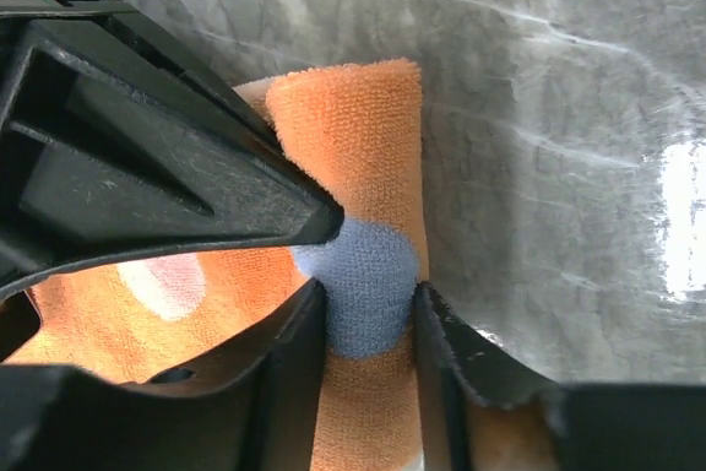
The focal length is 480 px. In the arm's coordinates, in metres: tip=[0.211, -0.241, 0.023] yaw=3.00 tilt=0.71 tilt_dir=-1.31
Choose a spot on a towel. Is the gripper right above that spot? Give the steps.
Towel: pixel (124, 321)
Spot straight below the gripper: (371, 290)
Error right in the picture ≈ -0.114 m
Error up in the picture ≈ -0.031 m
Picture right, in the arm's axes = (cos(yaw), sin(yaw)) = (cos(3.00), sin(3.00)) = (-0.990, 0.141)
Picture up, in the arm's axes = (-sin(yaw), cos(yaw)) = (-0.141, -0.990)
Move = error right × picture right + error up × picture up = -0.114 × (-0.990, 0.141) + (-0.031) × (-0.141, -0.990) = (0.117, 0.015) m
Goal = tip + move = (0.211, -0.241) + (0.117, 0.015) = (0.328, -0.226) m
Distance to move = √(0.117² + 0.015²) = 0.118 m
Lined up (within 0.02 m)? 0.118 ≥ 0.02, so no
